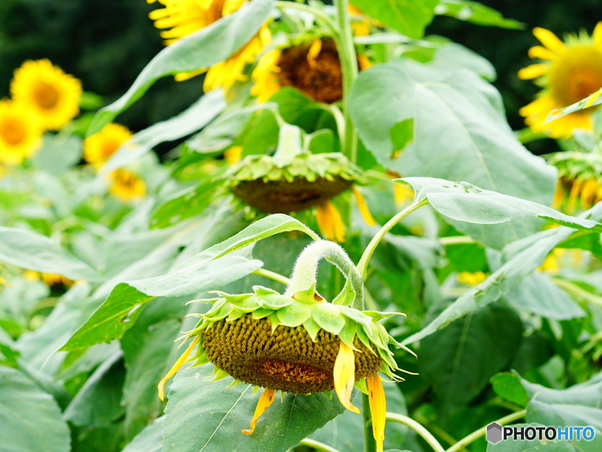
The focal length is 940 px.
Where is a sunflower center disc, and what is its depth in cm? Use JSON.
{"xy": [280, 355], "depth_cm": 77.1}
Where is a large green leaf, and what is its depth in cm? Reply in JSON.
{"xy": [448, 134], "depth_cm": 107.0}
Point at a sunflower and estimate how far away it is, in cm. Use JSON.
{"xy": [300, 71], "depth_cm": 123.9}
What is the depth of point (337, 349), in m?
0.763
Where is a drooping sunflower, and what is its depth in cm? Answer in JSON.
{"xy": [298, 182], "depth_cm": 105.6}
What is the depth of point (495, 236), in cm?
101.5
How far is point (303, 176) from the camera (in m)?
1.047
